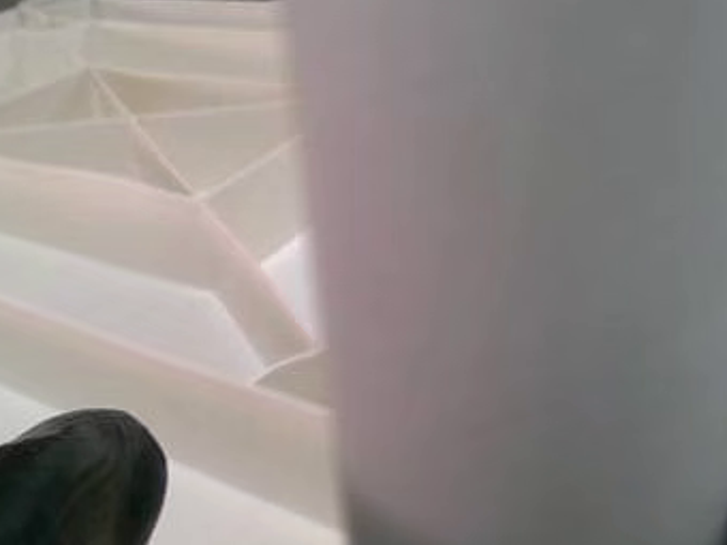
> How far is pixel (407, 460) from where the picture was taken?
Close to 6.1 cm.
> Distance from camera to pixel (60, 443): does it exceed 4 cm?
yes
> Pick the nearer of pixel (114, 524) and pixel (396, 244).
Pixel (396, 244) is nearer the lens.
> Find the distance between pixel (702, 424) and the camera.
About 6.2 cm from the camera.
> I need to know: is pixel (651, 387) over 14 cm from the camera?
no
